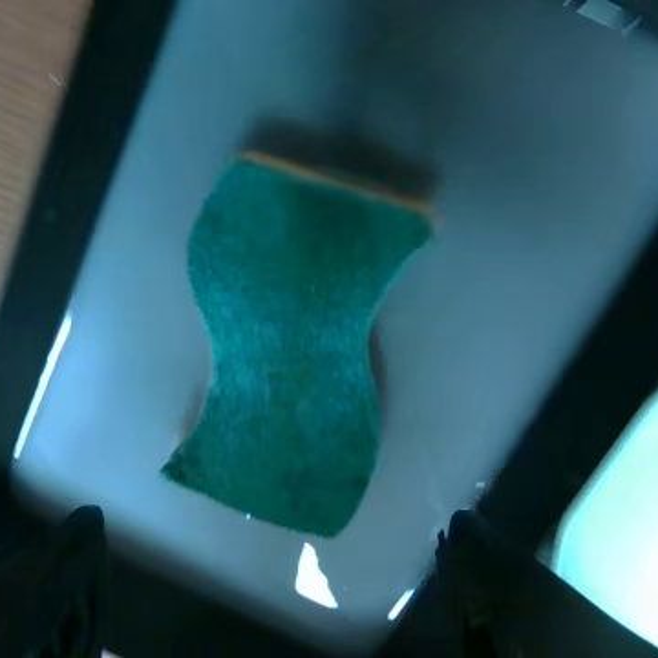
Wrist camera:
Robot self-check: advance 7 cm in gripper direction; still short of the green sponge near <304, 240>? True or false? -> true
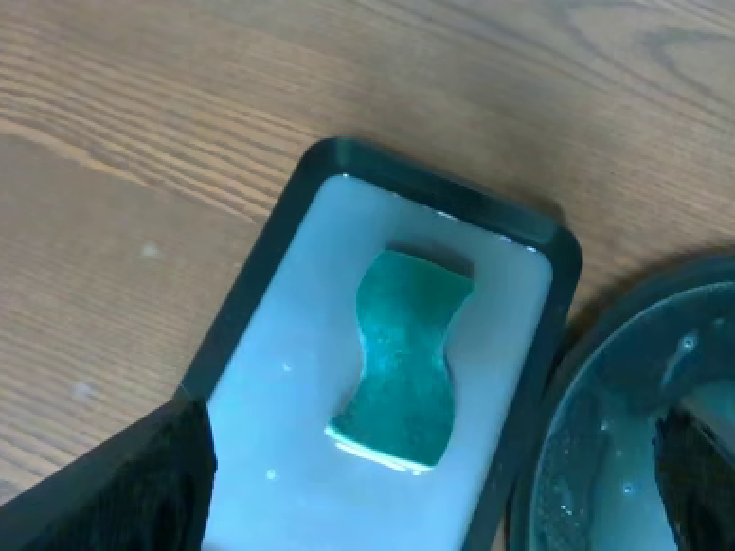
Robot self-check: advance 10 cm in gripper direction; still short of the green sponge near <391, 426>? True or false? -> true
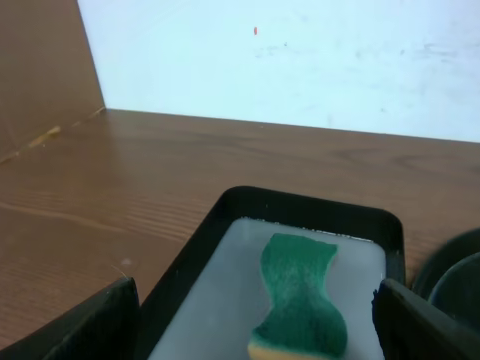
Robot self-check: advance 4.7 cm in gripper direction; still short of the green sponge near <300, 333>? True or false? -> true
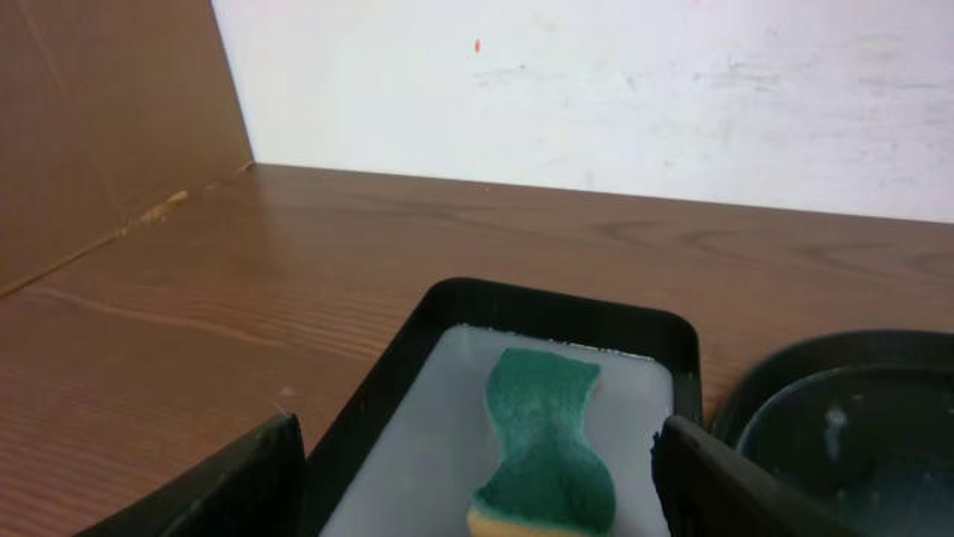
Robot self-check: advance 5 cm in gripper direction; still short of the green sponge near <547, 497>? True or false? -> true
